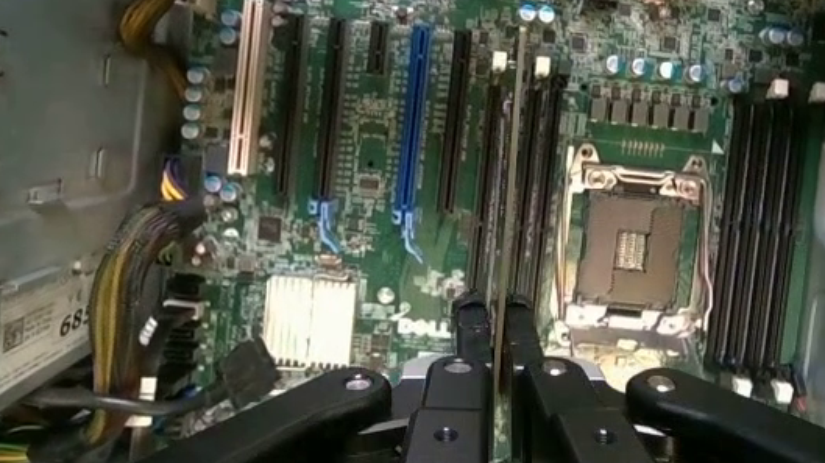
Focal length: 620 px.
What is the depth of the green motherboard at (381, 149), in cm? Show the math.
Actual span: about 27.6 cm
Endpoints: (181, 151), (727, 147)
Apparent span = sqrt((727 - 181)^2 + (151 - 147)^2) = 546 px
Distance from the camera = focal length * actual span / apparent span = 620 * 27.6 / 546 = 31.3 cm
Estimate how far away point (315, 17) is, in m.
0.306
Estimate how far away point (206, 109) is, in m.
0.306
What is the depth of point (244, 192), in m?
0.309
